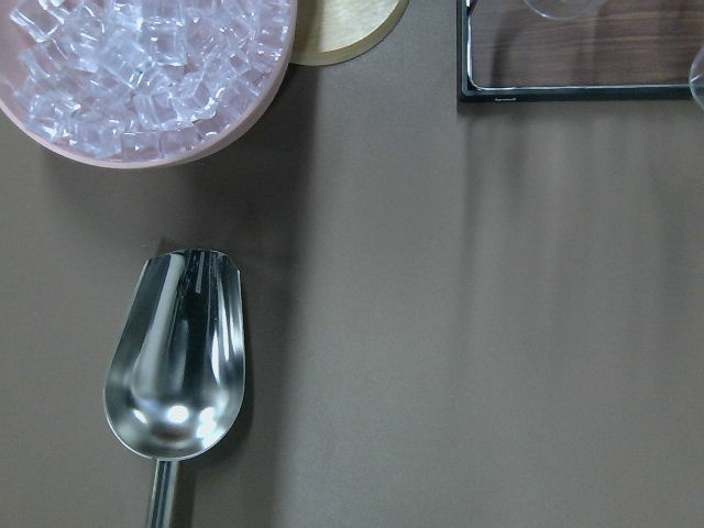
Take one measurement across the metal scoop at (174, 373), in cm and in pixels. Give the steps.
Physical size ≈ 17.5 cm
Endpoints: (174, 252), (174, 494)
Size in the image = 494 − 252 = 242 px
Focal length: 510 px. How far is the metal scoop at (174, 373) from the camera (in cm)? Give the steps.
Depth = focal length × physical size / size in the image = 510 × 17.5 / 242 = 36.9 cm
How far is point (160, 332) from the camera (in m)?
0.369
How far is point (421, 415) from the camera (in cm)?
38.7
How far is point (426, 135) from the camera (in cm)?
38.8
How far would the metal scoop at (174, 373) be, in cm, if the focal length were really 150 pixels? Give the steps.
Depth = focal length × physical size / size in the image = 150 × 17.5 / 242 = 10.8 cm
